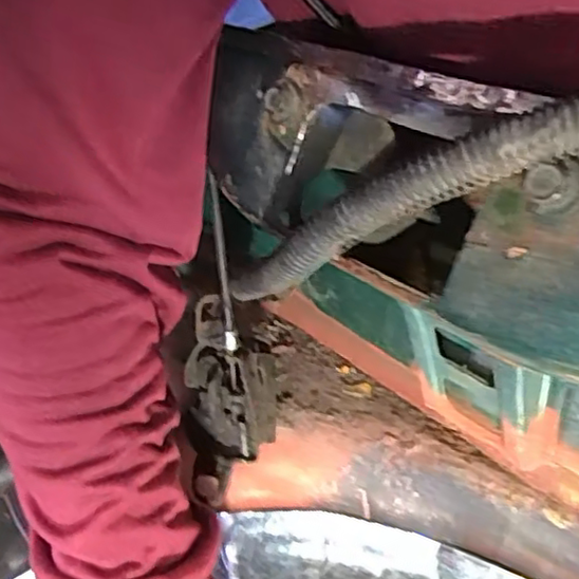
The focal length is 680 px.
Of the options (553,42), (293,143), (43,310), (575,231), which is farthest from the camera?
(43,310)

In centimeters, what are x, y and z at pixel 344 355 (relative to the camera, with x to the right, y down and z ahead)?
(3.4, 4.6, 48.2)

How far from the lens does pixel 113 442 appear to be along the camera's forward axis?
0.307 metres

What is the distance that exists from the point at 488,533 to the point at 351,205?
29.5 centimetres

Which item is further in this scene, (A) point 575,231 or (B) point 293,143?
(B) point 293,143

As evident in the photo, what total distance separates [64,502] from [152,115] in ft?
0.594

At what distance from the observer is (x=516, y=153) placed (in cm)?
18.6

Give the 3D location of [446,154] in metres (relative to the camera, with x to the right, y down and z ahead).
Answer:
(0.040, -0.036, 0.192)

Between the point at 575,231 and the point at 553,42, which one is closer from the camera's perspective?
the point at 575,231

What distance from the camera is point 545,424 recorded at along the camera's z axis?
33.5 centimetres

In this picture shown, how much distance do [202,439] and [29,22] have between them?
0.872 feet

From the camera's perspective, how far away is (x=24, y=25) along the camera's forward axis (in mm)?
229

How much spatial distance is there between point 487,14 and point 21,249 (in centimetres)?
19.6

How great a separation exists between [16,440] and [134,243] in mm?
112

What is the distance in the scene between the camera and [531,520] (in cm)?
40.3

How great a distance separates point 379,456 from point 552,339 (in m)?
0.257

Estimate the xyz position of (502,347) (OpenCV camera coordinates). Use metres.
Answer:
(0.058, 0.017, 0.207)

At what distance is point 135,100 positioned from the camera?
0.865 feet

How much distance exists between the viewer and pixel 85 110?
25.8 cm

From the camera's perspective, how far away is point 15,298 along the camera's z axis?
28.6 cm

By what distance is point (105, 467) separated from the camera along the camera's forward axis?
30.4 cm

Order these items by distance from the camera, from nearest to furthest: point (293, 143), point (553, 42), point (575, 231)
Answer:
point (575, 231) → point (553, 42) → point (293, 143)
